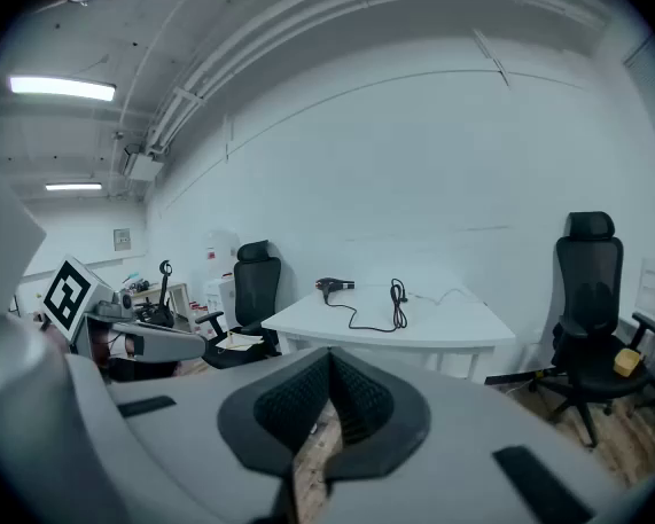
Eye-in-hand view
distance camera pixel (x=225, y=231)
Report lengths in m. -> Estimated at 1.55 metres.
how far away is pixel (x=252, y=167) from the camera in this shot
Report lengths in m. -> It's 1.41 metres away.
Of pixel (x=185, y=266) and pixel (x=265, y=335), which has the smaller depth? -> Going with pixel (x=265, y=335).
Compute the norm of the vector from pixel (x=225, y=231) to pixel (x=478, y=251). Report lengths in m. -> Approximately 2.01 metres.
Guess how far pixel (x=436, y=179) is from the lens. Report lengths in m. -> 0.84 metres from the camera.
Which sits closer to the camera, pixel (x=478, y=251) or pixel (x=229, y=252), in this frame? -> Should be pixel (x=478, y=251).
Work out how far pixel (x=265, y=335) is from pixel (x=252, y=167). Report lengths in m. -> Looks like 1.40 metres.
